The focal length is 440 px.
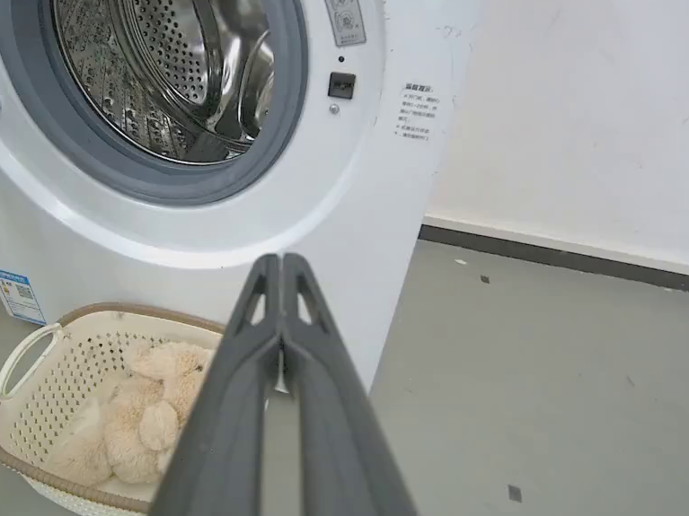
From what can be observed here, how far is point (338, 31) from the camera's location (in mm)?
368

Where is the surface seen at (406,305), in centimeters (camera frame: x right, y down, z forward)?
(11.8, 9.2, 90.0)

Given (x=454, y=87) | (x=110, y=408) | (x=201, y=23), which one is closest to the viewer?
(x=454, y=87)

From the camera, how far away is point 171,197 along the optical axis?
0.495 metres

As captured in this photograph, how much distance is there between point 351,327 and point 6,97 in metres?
0.491

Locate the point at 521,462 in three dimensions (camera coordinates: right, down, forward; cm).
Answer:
(24.8, 29.1, 67.9)

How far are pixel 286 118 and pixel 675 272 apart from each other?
98.3 cm

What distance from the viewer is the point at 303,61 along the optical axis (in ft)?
1.274

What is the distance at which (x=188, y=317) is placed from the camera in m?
0.581

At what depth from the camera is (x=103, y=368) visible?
0.612 metres

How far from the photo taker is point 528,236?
40.52 inches

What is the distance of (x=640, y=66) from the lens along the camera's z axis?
31.40 inches

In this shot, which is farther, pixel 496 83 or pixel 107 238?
pixel 496 83

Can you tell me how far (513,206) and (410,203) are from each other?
24.79 inches

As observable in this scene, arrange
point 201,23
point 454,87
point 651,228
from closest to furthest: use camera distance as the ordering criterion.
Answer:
point 454,87, point 201,23, point 651,228

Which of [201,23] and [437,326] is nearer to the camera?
[201,23]

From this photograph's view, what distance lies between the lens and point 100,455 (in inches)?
19.30

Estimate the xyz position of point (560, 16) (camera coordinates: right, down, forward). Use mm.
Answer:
(353, -398, 764)

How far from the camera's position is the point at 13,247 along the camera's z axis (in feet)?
1.860

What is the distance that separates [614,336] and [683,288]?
0.275m

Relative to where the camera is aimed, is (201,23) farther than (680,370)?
No

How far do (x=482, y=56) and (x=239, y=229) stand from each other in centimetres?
57.6

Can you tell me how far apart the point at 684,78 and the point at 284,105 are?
0.753m
